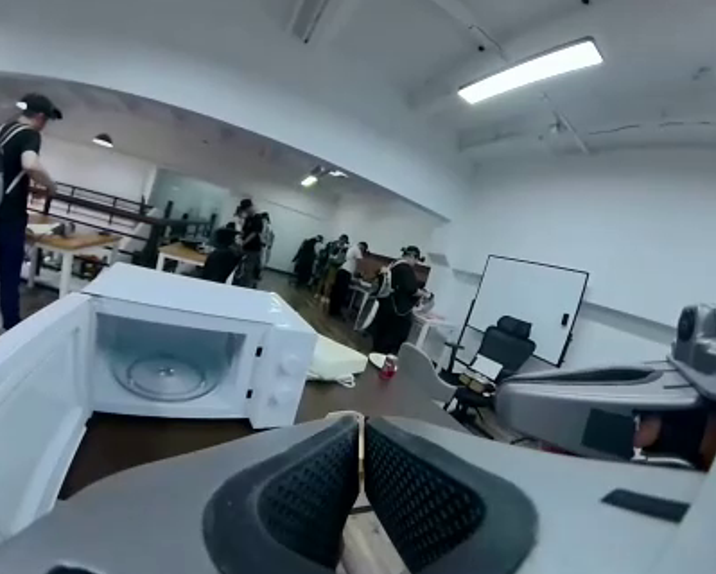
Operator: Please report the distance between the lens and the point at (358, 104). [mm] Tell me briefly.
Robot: The z-distance from the camera to the point at (358, 104) is 2798 mm.
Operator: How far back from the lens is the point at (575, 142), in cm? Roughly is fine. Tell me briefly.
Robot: The point at (575, 142) sits 223 cm from the camera.
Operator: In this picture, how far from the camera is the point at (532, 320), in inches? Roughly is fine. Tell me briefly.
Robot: From the lens, the point at (532, 320) is about 96 in away.
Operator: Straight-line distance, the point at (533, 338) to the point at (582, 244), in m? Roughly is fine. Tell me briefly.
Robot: The distance of the point at (533, 338) from the point at (582, 244) is about 1.05 m.
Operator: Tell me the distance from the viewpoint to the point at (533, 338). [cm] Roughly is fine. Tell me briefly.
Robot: The point at (533, 338) has a depth from the camera of 238 cm.
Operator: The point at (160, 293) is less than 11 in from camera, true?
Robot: no
